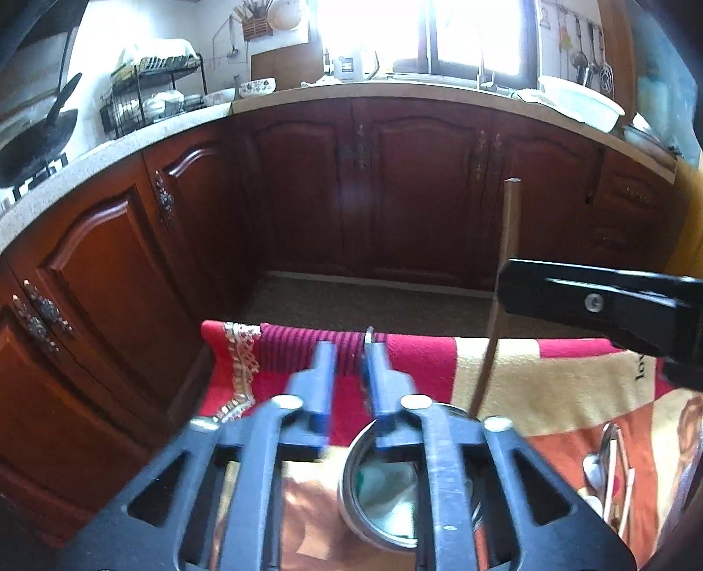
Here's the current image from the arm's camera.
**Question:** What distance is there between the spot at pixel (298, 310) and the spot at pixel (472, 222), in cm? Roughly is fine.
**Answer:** 70

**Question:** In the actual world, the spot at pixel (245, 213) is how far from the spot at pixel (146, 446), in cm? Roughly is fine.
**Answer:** 86

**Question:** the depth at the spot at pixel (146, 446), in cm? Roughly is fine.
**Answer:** 47

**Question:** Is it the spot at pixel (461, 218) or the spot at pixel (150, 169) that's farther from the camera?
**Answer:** spot at pixel (461, 218)

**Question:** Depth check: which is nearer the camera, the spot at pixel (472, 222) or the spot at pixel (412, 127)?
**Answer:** spot at pixel (412, 127)

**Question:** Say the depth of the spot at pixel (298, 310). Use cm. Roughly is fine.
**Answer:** 102

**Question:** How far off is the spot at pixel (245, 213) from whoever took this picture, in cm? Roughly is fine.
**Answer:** 94

